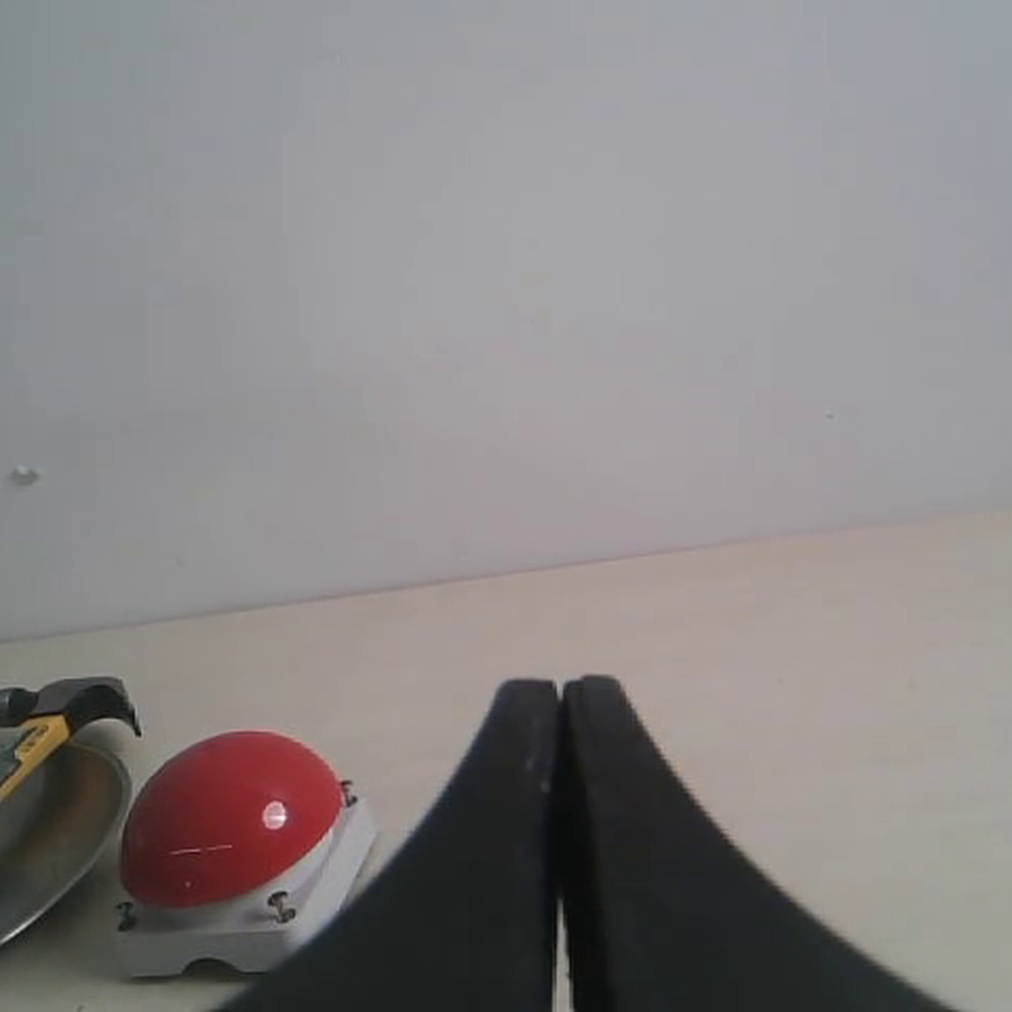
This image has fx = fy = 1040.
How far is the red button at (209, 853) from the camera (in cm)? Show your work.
Real size ~ 10.3 cm
Endpoints: (121, 853), (370, 853)
Size in pixels = 370 - 121 = 249 px
Distance from the camera = focal length * real size / size in pixels = 1040 * 10.3 / 249 = 43.0 cm
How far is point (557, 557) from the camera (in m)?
0.745
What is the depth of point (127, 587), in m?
0.776
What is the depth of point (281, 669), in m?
0.670
